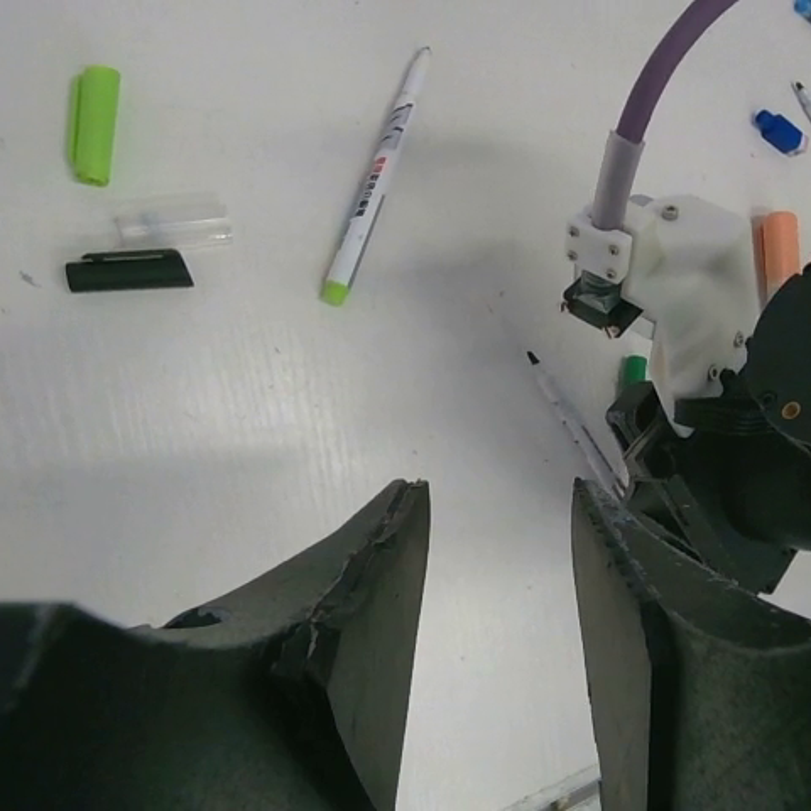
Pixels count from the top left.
Q: Give me the longest visible dimension of the lime green cap @ (97, 88). Answer in centimeters. Number only.
A: 4.3
Q: Compare the lime green cap @ (97, 88) with the white-barrelled pen @ (810, 105): which one is closer to the camera?
A: lime green cap
